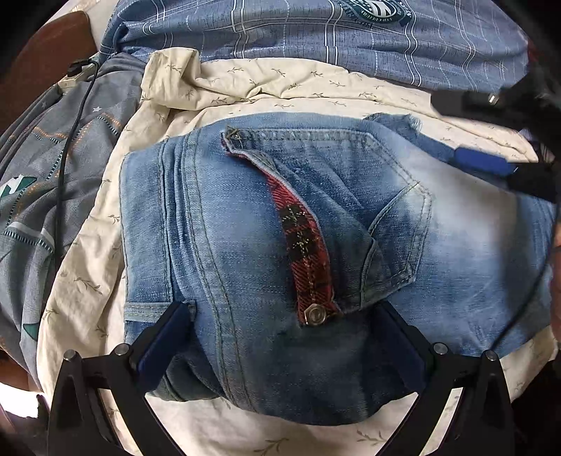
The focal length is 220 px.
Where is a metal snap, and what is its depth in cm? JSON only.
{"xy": [315, 315], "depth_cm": 9.0}
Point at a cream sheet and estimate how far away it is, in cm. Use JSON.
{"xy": [280, 84], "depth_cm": 26.2}
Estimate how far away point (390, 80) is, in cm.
26.3
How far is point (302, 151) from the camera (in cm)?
11.9
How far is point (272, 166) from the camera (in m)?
0.108
